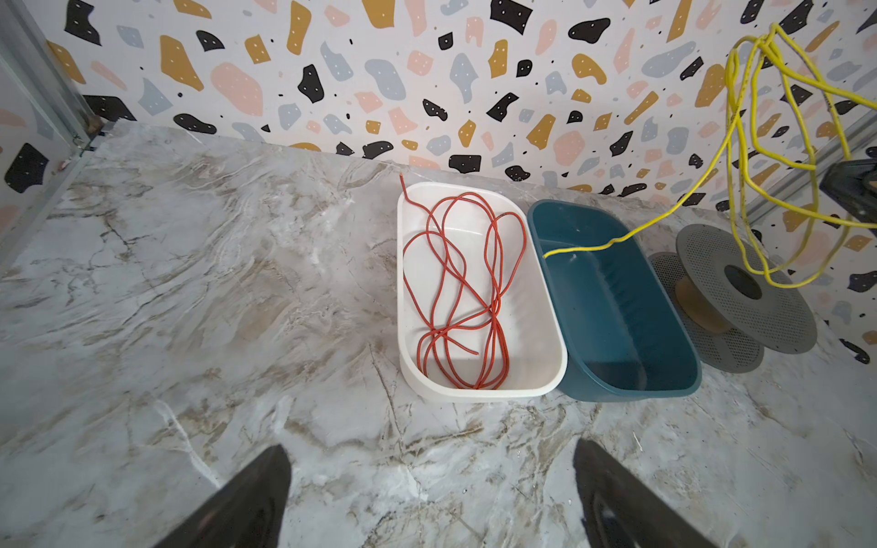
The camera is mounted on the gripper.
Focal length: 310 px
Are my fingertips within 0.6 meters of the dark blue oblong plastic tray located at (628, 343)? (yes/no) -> yes
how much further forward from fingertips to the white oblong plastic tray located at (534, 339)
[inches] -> approximately 8.4 inches
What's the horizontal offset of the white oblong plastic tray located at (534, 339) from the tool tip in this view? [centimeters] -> right: 11.5 centimeters
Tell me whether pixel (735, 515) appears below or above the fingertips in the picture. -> below
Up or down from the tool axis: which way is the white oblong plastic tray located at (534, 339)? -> down
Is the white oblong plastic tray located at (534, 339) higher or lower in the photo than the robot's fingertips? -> higher
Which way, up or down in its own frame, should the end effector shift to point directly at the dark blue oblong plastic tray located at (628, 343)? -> down
